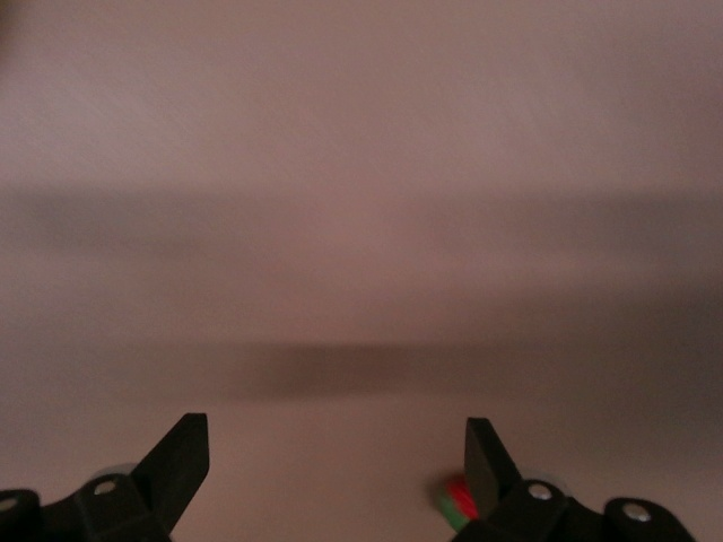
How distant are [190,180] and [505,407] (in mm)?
207

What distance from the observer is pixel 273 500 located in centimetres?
25.7

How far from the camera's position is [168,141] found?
208 mm

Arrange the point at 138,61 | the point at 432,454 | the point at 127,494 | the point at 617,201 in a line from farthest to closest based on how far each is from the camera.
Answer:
the point at 432,454 > the point at 617,201 > the point at 138,61 > the point at 127,494

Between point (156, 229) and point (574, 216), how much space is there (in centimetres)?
21.1

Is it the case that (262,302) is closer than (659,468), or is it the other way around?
(262,302)

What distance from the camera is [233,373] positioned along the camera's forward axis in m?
0.24

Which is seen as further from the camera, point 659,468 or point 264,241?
point 659,468

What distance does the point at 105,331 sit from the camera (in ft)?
0.75

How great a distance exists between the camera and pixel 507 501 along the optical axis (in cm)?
10.2

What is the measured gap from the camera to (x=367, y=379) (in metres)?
0.24

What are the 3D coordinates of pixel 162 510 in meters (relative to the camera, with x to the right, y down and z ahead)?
(-0.054, 0.063, 0.116)

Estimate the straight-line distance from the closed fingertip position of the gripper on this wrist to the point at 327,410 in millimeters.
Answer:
82

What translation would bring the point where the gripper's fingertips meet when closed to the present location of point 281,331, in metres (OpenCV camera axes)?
(-0.034, -0.033, 0.068)

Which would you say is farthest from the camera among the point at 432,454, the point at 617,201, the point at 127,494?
the point at 432,454

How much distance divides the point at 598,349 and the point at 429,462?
0.11 meters

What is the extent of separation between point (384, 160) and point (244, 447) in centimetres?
17.6

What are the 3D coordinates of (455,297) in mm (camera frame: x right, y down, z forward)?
(48, 11, 231)

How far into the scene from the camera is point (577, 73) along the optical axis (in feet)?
0.68

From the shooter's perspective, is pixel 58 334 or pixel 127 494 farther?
pixel 58 334

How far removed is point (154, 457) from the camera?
11.9 centimetres

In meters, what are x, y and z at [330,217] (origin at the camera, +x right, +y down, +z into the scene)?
(-0.017, -0.029, 0.219)

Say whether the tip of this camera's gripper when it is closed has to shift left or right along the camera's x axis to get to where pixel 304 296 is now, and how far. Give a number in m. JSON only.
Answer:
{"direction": "left", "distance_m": 0.021}

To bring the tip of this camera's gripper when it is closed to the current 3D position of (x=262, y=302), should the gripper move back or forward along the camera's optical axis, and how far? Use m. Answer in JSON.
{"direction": "forward", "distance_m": 0.064}

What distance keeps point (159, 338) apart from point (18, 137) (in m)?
0.12

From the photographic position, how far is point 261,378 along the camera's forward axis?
0.783 ft

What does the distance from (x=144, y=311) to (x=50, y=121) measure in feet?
0.33
